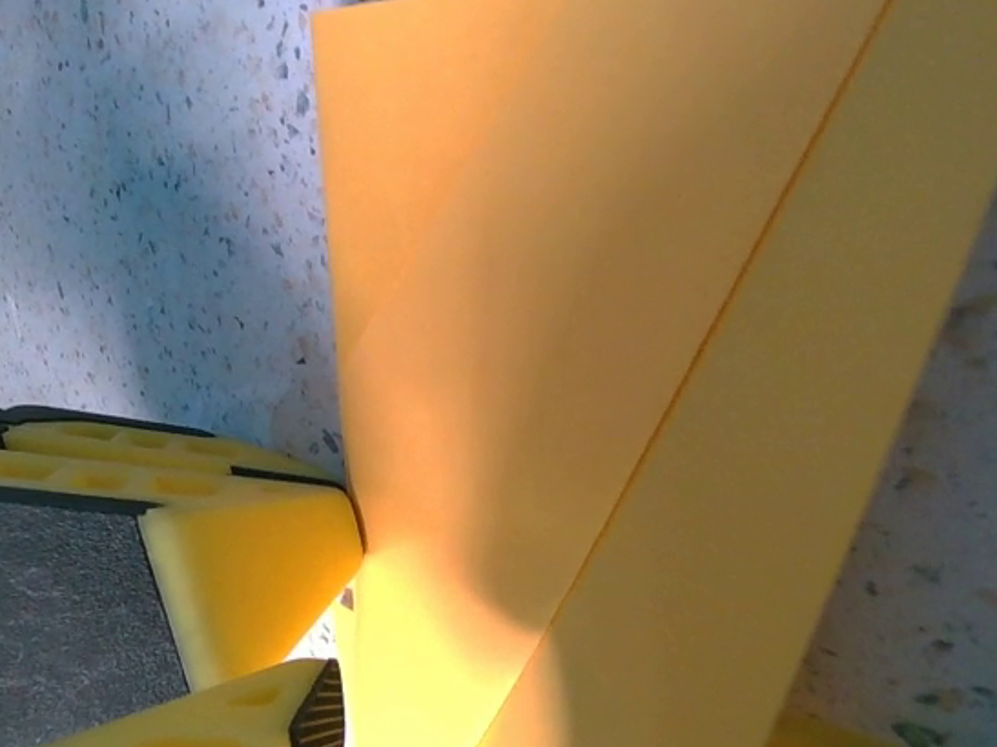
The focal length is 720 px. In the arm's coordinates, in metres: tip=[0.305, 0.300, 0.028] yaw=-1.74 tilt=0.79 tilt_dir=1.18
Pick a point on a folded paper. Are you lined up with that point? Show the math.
Folded paper: at (591, 348)
Spot straight below the gripper: (522, 651)
Gap right in the picture: about 0.011 m
Gap up in the picture: about 0.045 m
Picture right, in the arm's axes = (cos(yaw), sin(yaw)) = (cos(-1.74), sin(-1.74)) = (-0.168, -0.986)
Picture up, in the arm's axes = (-sin(yaw), cos(yaw)) = (0.986, -0.168)
Move = gap right * picture right + gap up * picture up = 0.011 * (-0.168, -0.986) + 0.045 * (0.986, -0.168) = (0.043, -0.018) m
New position = tip + move = (0.305, 0.300) + (0.043, -0.018) = (0.348, 0.282) m
Distance to move = sqrt(0.043^2 + (-0.018)^2) = 0.047 m
Lined up (within 0.02 m)? 0.047 >= 0.02, so no
